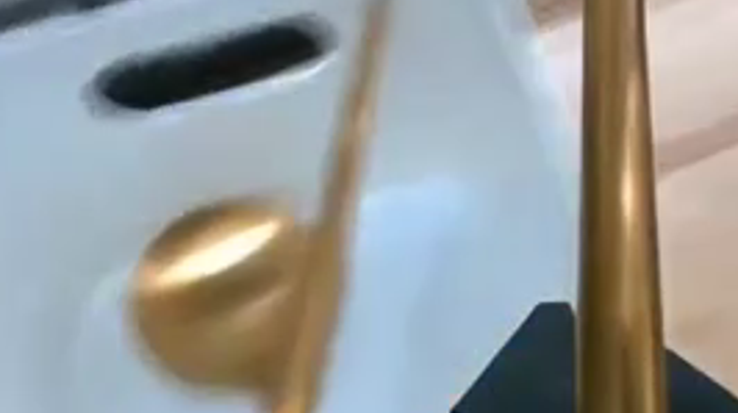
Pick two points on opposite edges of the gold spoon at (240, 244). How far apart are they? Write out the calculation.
Actual size ~ 4.7 cm
Edges: (162, 232), (343, 261)
Apparent size = sqrt((343 - 162)**2 + (261 - 232)**2) = 183 px
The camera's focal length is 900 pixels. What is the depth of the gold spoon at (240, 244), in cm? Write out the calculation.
Distance from the camera = focal length * actual size / apparent size = 900 * 4.7 / 183 = 23.1 cm
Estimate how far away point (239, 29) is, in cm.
20.8
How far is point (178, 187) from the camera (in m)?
0.233
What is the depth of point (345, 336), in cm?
23.4
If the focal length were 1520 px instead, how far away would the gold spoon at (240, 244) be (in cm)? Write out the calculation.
Distance from the camera = focal length * actual size / apparent size = 1520 * 4.7 / 183 = 39.0 cm
